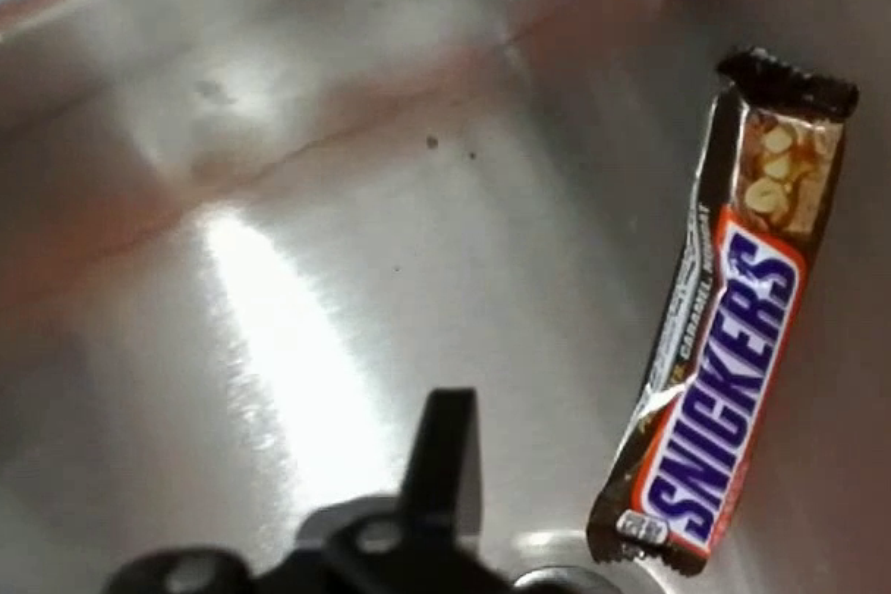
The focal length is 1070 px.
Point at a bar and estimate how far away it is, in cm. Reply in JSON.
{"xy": [733, 329], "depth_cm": 24.6}
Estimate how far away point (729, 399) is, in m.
0.251
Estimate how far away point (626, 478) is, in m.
0.262
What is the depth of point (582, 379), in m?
0.276
